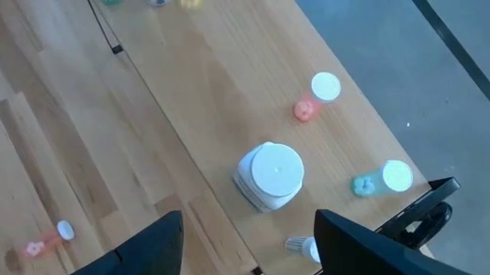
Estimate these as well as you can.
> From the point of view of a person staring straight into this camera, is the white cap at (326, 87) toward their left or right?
Left.
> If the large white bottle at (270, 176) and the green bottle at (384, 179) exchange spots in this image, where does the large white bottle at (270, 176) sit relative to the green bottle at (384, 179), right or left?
Right.
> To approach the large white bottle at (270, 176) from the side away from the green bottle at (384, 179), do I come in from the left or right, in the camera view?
Left.
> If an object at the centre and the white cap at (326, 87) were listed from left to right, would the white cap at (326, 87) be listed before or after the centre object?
After.
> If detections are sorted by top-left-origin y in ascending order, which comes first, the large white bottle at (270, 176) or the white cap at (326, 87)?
The white cap.
